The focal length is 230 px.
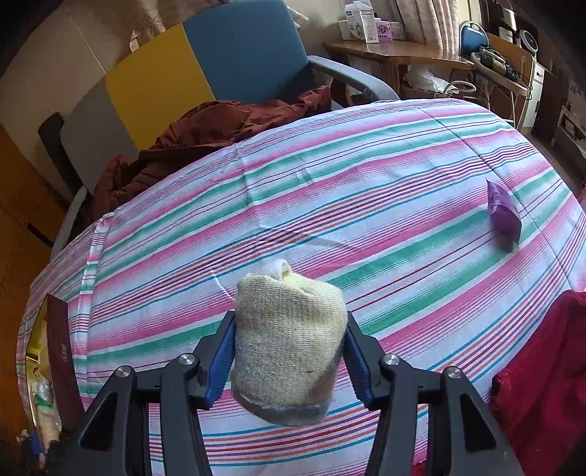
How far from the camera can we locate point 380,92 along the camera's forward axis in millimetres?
380

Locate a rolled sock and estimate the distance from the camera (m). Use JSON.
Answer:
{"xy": [289, 351], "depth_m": 0.093}

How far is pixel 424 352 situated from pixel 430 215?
13.2 cm

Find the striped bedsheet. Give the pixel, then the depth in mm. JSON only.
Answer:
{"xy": [366, 182], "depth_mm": 228}

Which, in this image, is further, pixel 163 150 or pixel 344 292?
pixel 163 150

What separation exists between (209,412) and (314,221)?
20.3 centimetres

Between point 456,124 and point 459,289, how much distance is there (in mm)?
305

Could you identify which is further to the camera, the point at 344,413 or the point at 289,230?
the point at 289,230

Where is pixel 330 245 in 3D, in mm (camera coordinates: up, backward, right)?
(9, -204, 39)

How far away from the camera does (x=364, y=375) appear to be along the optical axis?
0.228 ft

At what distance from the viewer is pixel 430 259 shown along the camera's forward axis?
0.170 metres

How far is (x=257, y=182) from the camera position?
0.271m

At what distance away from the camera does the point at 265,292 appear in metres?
0.099

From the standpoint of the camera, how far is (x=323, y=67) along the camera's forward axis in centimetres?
53.5

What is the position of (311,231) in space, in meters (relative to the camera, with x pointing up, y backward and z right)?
(0.023, -0.216, 0.022)

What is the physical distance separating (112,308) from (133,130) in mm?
785

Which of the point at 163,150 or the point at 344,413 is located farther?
the point at 163,150

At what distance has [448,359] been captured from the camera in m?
0.126

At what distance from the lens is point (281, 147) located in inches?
11.76
